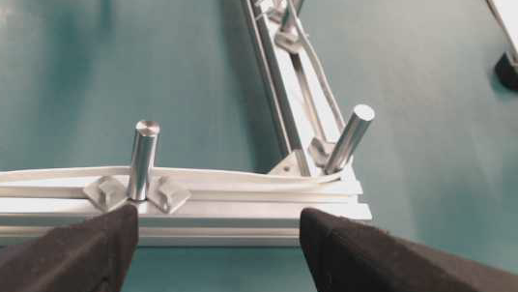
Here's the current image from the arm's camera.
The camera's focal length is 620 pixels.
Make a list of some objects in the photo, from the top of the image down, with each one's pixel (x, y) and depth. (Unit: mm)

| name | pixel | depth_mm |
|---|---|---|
| silver metal peg | [362, 115] | 344 |
| silver metal peg | [147, 132] | 305 |

